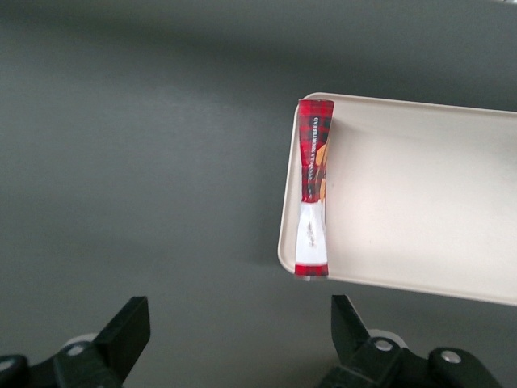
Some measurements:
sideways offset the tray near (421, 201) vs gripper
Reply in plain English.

The off-center distance of the tray near (421, 201) from the gripper centerline is 24.3 cm to the right.

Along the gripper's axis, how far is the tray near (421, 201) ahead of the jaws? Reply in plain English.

The along-axis distance from the fingertips to the tray near (421, 201) works out to 28.5 cm.

